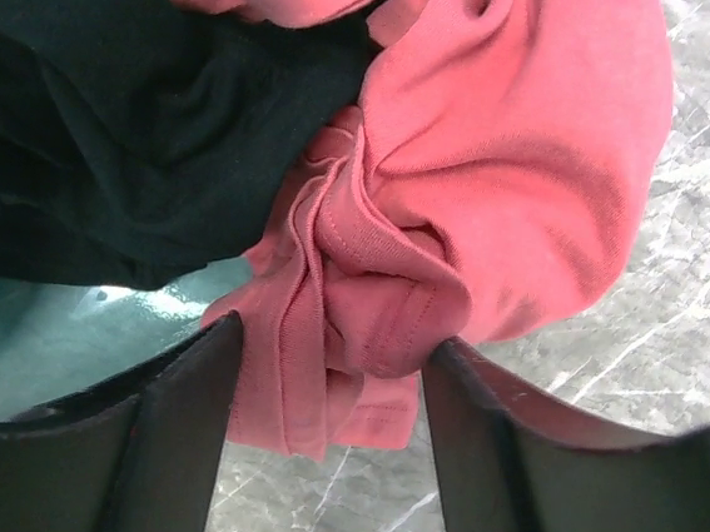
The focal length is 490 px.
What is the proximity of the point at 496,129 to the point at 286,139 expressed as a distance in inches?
2.31

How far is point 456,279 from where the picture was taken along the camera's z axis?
0.122 metres

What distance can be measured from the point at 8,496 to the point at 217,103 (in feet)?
0.391

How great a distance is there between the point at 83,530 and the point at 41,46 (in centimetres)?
9.8

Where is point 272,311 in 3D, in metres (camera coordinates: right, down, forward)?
(-0.024, 0.013, 0.140)

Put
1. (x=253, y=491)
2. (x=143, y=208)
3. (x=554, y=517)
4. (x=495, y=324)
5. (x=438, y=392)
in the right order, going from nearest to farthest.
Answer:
(x=554, y=517) < (x=438, y=392) < (x=143, y=208) < (x=495, y=324) < (x=253, y=491)

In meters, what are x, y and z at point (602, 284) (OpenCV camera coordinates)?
(0.078, 0.006, 0.154)

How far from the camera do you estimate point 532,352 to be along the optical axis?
0.801 feet

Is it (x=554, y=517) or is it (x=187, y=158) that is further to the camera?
(x=187, y=158)

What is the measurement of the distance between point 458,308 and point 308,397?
0.172 ft

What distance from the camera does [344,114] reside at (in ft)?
0.482

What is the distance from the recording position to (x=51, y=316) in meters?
0.225

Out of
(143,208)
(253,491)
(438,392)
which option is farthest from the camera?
(253,491)

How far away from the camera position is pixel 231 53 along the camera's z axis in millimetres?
147

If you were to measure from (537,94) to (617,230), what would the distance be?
0.047 meters

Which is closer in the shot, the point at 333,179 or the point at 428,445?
the point at 333,179

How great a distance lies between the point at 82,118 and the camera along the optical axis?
124mm

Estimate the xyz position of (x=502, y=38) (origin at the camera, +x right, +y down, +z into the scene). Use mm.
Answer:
(42, -65, 140)

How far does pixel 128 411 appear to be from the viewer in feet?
0.254

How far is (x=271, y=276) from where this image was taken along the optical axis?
0.509 ft

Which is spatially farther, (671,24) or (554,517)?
(671,24)

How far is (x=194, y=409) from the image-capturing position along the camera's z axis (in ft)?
0.342

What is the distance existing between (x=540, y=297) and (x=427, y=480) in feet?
0.448
